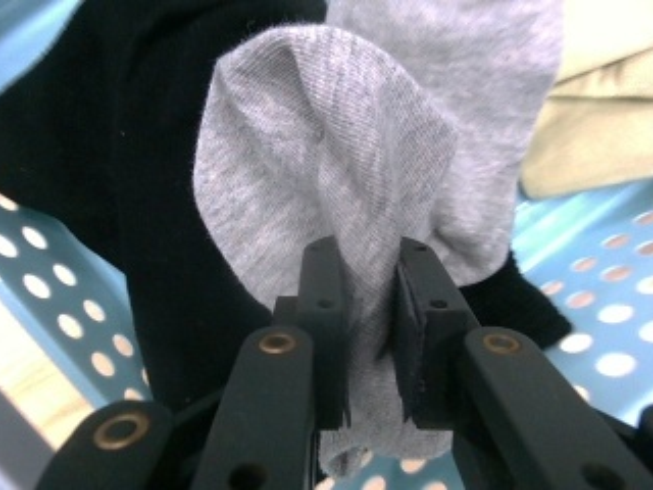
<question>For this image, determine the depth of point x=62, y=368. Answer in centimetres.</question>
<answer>12.1cm</answer>
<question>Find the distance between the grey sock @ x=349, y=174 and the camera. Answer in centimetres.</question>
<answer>9.1cm</answer>
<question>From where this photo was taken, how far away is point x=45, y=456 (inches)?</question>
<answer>3.9in</answer>
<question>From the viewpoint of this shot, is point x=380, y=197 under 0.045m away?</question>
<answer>No</answer>
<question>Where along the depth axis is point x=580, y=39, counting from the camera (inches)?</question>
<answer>6.1in</answer>
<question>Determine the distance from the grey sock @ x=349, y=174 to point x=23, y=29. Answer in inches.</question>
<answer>5.4in</answer>
